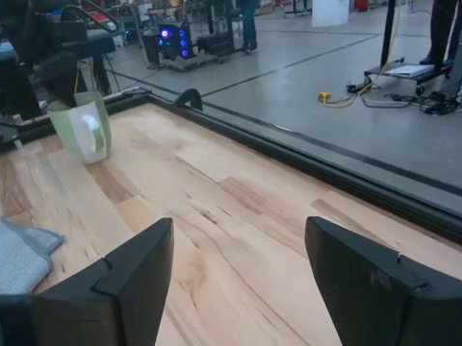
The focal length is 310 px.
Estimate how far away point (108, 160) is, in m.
0.543
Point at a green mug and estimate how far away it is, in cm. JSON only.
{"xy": [81, 125], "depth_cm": 49.7}
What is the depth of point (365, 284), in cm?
7.2
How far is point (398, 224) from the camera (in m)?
0.317
